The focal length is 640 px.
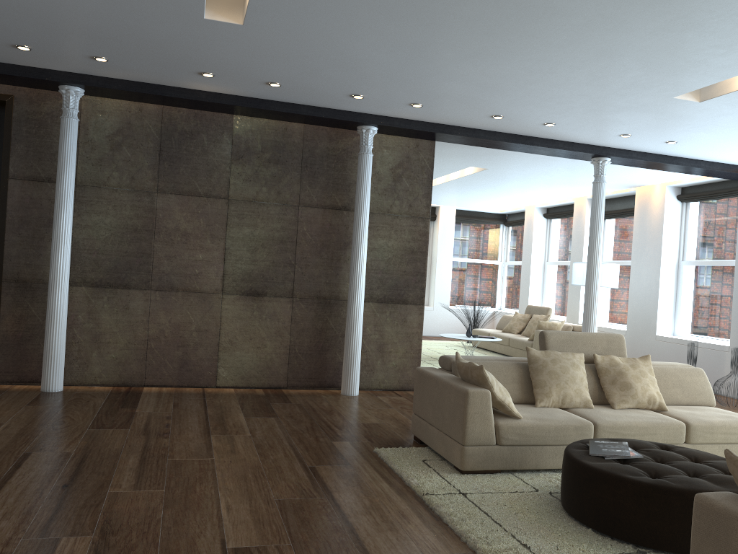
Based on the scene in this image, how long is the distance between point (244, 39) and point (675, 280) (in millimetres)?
7958

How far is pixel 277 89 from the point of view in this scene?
6.03 m

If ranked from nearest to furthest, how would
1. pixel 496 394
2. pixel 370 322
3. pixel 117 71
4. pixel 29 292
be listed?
pixel 496 394 < pixel 117 71 < pixel 29 292 < pixel 370 322

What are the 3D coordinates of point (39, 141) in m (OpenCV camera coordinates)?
(-3.22, -1.32, 6.26)

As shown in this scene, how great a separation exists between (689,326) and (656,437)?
229 inches

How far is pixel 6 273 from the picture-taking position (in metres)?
6.21

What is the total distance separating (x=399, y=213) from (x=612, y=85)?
2.75 m

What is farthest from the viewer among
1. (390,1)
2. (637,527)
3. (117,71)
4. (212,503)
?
(117,71)

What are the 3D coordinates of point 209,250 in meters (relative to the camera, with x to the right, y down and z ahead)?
(-1.68, -0.28, 6.73)

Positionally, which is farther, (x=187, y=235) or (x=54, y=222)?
(x=187, y=235)

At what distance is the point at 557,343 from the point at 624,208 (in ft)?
22.9

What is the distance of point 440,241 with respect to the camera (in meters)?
14.7

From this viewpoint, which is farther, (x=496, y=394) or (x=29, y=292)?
(x=29, y=292)

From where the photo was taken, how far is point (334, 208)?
279 inches

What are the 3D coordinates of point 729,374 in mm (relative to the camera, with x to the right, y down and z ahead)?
(4819, 1305, 8539)

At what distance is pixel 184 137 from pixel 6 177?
172 centimetres

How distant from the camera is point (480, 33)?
4367mm

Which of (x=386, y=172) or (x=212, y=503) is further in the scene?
(x=386, y=172)

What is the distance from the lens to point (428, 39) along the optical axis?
14.9 ft

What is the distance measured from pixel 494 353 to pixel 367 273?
17.8 feet

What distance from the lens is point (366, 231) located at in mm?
6896

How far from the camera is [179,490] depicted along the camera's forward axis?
3.65 metres

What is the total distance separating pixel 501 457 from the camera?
4.30 meters
